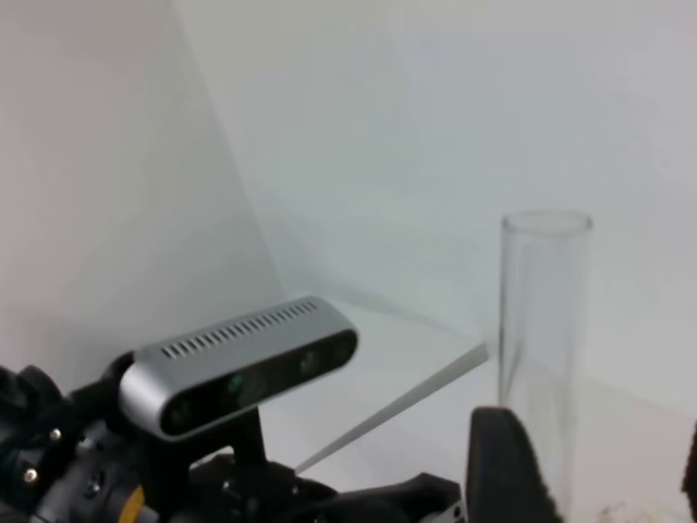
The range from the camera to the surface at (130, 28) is 136.5 cm.
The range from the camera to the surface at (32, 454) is 28.1 cm.
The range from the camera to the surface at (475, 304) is 93.8 cm.
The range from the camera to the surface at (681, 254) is 61.0 cm.
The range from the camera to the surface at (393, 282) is 111.8 cm.
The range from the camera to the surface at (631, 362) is 73.0 cm.
